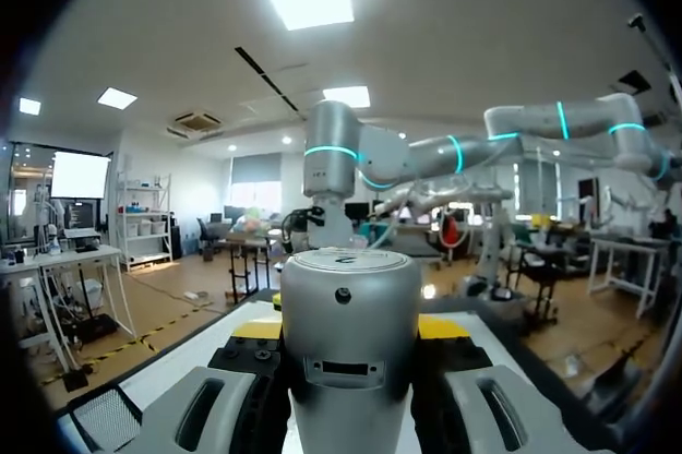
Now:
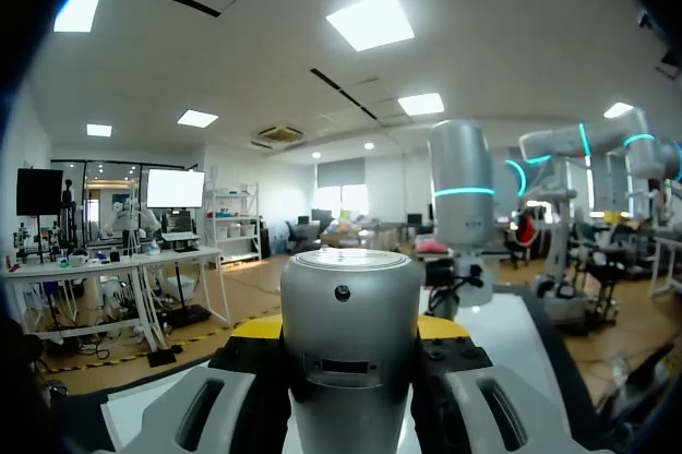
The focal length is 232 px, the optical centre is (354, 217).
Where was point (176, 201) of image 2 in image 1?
[79, 191]
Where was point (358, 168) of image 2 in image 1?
[273, 164]
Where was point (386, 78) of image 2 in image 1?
[314, 65]
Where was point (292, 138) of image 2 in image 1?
[209, 127]
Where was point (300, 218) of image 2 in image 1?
[212, 216]
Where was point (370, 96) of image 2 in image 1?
[294, 85]
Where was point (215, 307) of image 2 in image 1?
[121, 317]
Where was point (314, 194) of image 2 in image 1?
[228, 190]
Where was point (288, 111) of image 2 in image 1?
[207, 96]
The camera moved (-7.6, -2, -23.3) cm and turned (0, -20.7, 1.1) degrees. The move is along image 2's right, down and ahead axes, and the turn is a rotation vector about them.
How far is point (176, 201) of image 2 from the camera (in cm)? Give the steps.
Same point in image 1: (79, 191)
Lens distortion: too large to triangulate
Estimated depth ≈ 169.9 cm
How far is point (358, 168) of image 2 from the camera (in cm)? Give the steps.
Same point in image 1: (273, 164)
Lens distortion: small
Corrected for the turn = (273, 164) rotated by (0, 20.7, -1.1) degrees = (359, 168)
Parallax in x = 359 - 358 = 1 px, too small to triangulate
Estimated depth ≈ 557.6 cm
